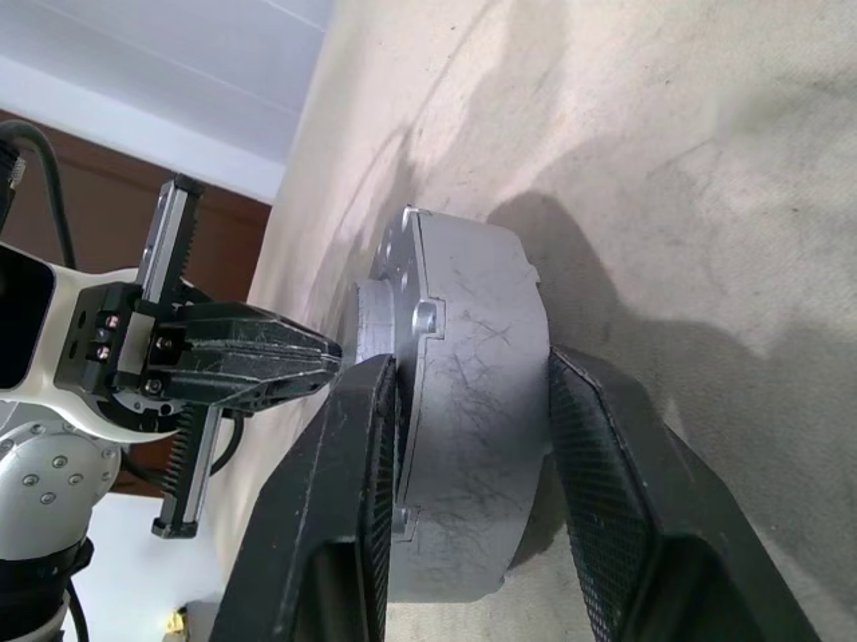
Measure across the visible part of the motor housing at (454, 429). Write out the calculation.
Physical span ~ 7.8 cm
Opposite edges: (434, 213), (470, 601)
Span in the image = sqrt((470 - 434)**2 + (601 - 213)**2) = 390 px
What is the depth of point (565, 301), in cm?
12.4
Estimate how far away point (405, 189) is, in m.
0.243
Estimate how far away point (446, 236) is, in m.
0.108
